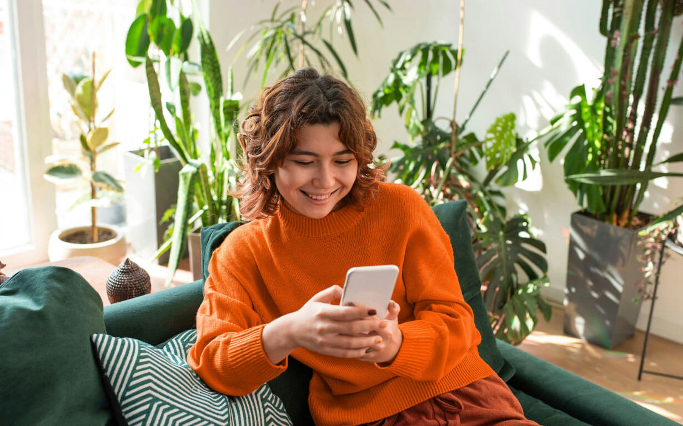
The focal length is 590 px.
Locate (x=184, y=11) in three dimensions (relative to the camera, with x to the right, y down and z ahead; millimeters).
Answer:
(-715, -918, 2691)

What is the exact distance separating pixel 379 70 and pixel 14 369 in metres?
2.83

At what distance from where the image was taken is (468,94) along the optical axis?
2.95m

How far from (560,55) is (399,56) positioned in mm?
763

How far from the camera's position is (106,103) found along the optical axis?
2.91 m

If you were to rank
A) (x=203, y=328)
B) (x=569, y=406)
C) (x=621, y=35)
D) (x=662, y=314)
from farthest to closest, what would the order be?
(x=662, y=314), (x=621, y=35), (x=569, y=406), (x=203, y=328)

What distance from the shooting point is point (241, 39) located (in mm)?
3004

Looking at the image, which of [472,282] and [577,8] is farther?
[577,8]

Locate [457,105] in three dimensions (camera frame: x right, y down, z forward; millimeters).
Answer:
(592, -548, 2998)

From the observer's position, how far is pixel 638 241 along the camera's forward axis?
2.29m

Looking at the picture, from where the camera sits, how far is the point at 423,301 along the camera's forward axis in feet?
3.81

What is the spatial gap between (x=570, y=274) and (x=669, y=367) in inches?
20.1

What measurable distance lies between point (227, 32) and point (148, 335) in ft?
6.64

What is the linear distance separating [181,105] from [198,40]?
9.6 inches

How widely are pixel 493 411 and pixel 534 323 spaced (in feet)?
3.22

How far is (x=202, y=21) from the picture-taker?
2.10 m

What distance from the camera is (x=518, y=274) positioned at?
3.05 metres

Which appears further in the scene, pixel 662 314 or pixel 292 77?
pixel 662 314

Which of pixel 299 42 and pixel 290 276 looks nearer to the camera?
pixel 290 276

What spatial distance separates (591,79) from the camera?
2537mm

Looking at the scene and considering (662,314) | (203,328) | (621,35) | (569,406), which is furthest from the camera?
(662,314)

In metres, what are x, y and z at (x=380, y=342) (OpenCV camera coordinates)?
(0.06, 0.21, 0.96)

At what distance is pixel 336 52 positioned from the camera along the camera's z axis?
336 cm
